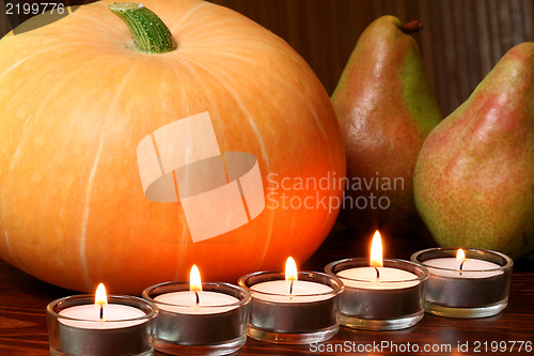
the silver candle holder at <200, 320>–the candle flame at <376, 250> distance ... 12.0 cm.
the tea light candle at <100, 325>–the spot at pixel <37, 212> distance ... 10.1 cm.
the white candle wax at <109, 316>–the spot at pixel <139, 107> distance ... 11.0 cm.
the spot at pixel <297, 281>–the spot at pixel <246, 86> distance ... 10.4 cm.
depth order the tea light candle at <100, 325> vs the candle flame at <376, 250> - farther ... The candle flame.
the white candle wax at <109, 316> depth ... 52.6 cm.
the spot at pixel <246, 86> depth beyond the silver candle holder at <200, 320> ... 9.4 cm.
